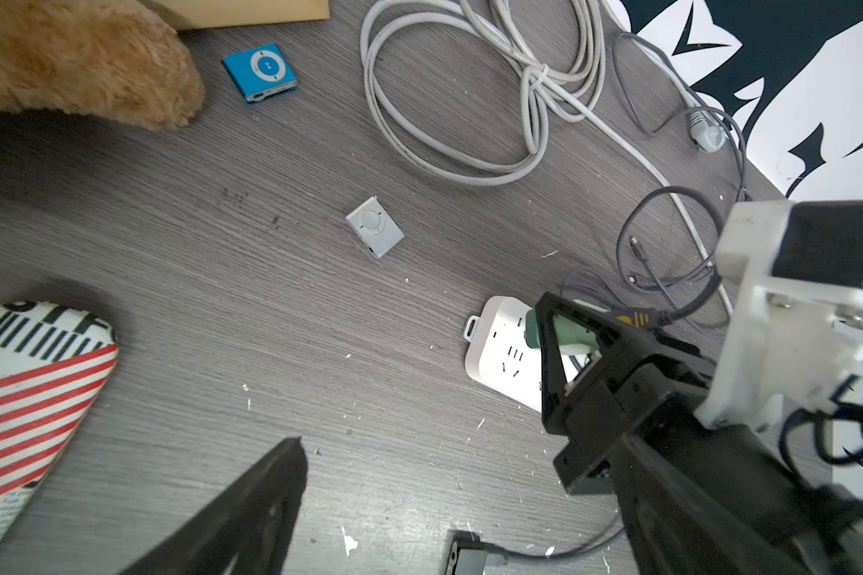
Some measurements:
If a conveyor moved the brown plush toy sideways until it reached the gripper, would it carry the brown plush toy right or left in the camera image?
right
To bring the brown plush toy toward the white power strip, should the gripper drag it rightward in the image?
yes
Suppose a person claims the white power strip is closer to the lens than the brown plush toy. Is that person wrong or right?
wrong
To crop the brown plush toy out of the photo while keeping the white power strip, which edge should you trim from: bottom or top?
top
